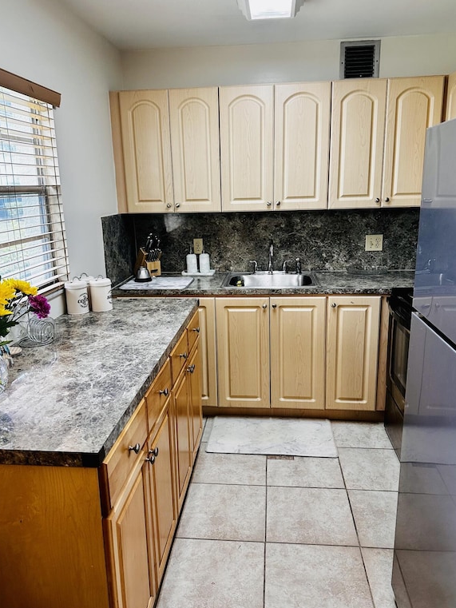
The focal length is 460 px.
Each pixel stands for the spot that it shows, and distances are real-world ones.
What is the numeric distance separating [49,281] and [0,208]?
46 centimetres

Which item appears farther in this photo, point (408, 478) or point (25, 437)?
point (408, 478)

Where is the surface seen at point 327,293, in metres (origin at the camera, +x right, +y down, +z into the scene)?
(0.61, -0.06, 2.83)

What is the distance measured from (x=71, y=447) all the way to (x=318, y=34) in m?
2.88

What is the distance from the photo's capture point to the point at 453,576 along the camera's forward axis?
46.3 inches

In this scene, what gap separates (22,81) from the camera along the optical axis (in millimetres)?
1898

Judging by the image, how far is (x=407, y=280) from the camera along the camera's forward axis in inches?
119

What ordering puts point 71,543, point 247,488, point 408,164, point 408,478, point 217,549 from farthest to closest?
1. point 408,164
2. point 247,488
3. point 217,549
4. point 408,478
5. point 71,543

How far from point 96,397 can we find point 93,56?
2.20 metres

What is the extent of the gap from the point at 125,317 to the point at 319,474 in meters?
1.32

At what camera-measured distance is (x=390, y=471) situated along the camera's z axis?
2520mm

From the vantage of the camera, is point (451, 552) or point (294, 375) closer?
point (451, 552)

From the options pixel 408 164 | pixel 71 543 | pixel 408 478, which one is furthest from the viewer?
pixel 408 164

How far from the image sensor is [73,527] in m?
1.15

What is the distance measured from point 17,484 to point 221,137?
2.40 m

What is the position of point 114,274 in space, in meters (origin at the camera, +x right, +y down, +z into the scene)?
(-0.75, -0.20, 3.04)

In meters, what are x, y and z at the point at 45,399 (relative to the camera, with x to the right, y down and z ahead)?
(-0.55, 0.29, 1.40)

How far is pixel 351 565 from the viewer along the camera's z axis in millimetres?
1917

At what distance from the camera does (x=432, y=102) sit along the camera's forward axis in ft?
9.18

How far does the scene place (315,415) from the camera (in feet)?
10.2

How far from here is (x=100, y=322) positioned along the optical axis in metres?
2.24

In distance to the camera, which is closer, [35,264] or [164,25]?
[35,264]

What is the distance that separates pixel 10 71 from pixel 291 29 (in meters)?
1.72
